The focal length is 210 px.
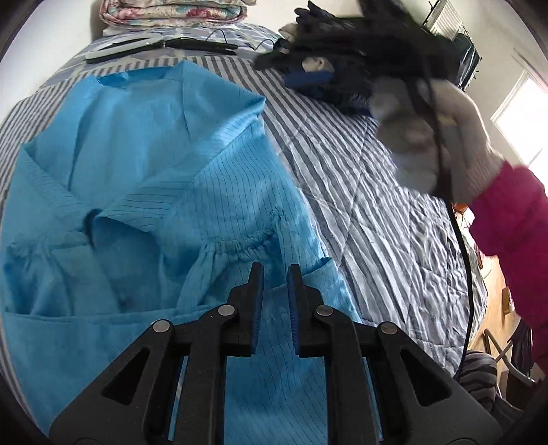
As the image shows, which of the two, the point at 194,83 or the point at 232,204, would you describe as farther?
the point at 194,83

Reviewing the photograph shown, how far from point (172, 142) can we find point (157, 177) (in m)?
0.071

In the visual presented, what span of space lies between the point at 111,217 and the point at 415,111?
0.211m

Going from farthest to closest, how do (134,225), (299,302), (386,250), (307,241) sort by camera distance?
(386,250) → (307,241) → (134,225) → (299,302)

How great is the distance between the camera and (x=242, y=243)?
6.05 inches

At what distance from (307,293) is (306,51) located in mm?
151

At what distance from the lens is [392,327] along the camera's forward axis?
66mm

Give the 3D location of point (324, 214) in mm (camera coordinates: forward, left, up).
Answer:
(225, -54, 4)

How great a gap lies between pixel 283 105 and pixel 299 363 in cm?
35.5

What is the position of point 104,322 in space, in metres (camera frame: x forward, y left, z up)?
(0.094, 0.111, -0.068)

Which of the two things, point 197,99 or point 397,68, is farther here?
point 197,99

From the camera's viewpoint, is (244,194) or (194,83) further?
(194,83)

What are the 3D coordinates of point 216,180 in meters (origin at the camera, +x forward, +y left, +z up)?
(0.171, 0.048, 0.032)

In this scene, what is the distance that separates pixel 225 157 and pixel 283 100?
0.225 metres

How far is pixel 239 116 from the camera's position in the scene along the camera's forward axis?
0.720ft

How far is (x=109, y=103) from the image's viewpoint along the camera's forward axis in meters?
0.194

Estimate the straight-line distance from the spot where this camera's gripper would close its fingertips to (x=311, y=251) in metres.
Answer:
0.043

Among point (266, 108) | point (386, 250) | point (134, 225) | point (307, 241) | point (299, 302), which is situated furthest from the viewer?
point (266, 108)

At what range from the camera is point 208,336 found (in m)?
0.062

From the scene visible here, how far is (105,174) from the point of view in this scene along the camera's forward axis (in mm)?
154

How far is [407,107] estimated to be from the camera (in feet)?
0.316

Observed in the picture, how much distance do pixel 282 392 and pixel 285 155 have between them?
24.4cm

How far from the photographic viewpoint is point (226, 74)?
0.345m

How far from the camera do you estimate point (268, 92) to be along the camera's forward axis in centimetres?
34.2

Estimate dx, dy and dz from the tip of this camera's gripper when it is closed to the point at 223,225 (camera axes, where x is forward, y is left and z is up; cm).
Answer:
(2.6, 3.8, 3.0)

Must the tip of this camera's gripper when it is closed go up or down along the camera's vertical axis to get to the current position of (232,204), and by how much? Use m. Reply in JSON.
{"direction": "up", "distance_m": 0.046}

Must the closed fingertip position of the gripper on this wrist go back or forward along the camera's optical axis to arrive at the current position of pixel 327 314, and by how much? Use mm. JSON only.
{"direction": "back", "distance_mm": 56}
